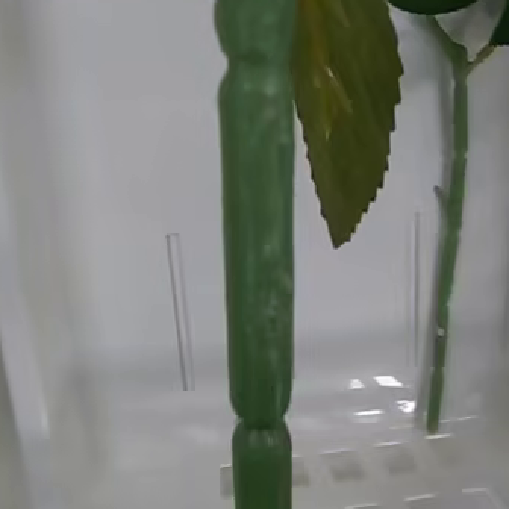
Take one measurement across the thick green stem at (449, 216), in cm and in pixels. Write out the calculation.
Real size ≈ 16.7 cm
Edge pixels: (441, 410), (458, 44)
Apparent size = √((458 − 441)² + (410 − 44)²) = 366 px
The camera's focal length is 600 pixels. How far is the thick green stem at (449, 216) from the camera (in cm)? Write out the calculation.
Distance = focal length × real size / apparent size = 600 × 16.7 / 366 = 27.4 cm
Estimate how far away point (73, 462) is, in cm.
26.1
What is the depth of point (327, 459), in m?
0.279
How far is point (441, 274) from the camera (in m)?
0.274
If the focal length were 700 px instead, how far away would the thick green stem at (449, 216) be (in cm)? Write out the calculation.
Distance = focal length × real size / apparent size = 700 × 16.7 / 366 = 31.9 cm
